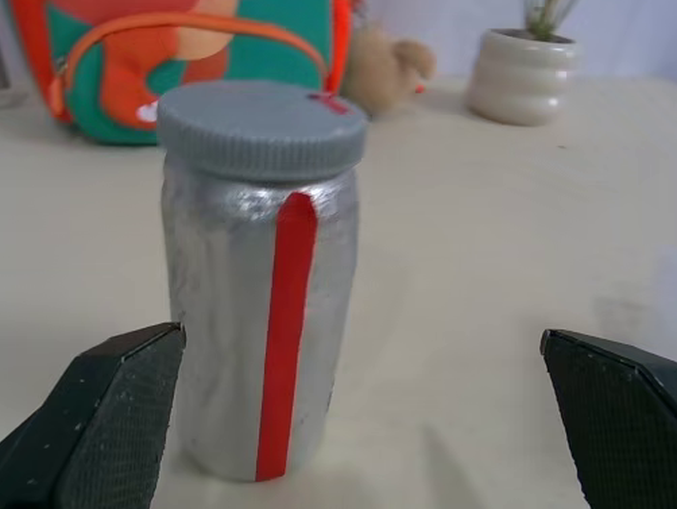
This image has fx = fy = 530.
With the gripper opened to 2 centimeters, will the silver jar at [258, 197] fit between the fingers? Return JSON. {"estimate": false}
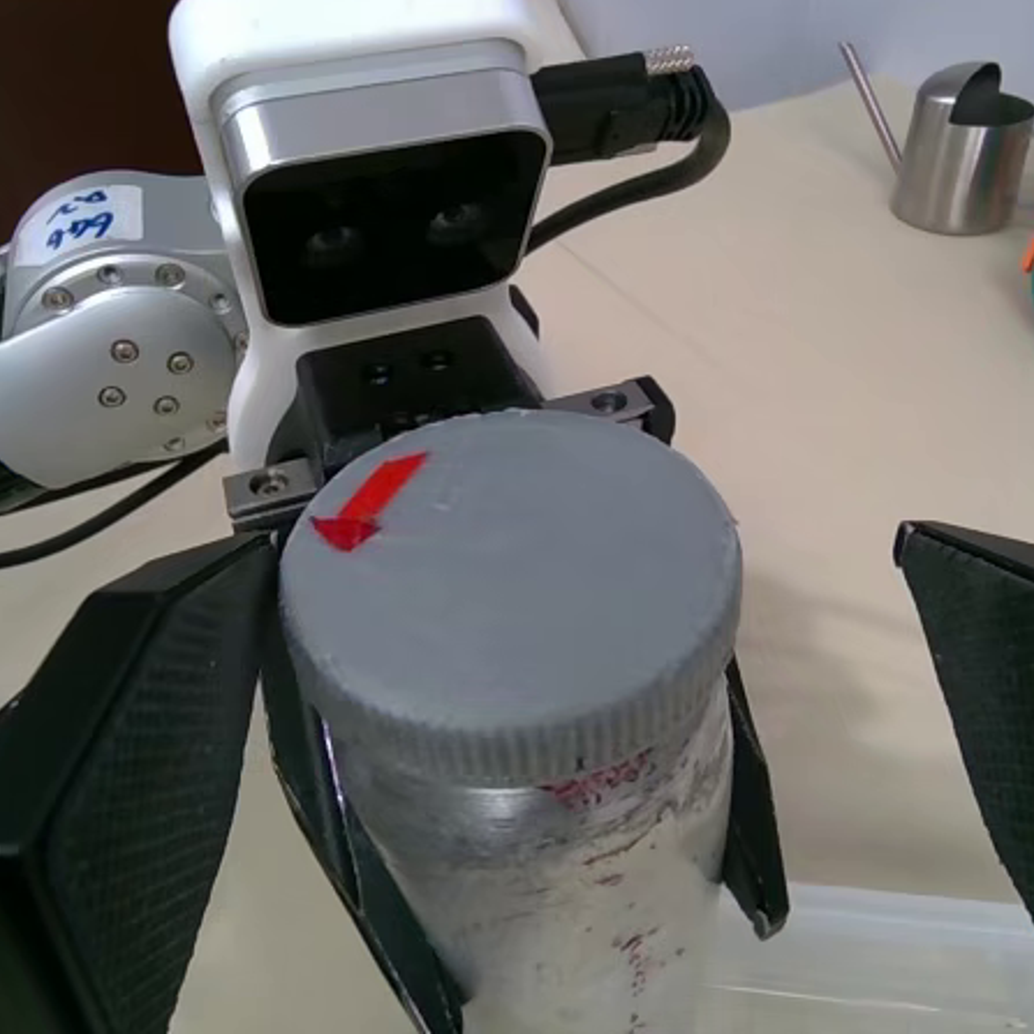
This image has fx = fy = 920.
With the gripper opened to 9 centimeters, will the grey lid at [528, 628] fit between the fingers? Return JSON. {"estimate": true}
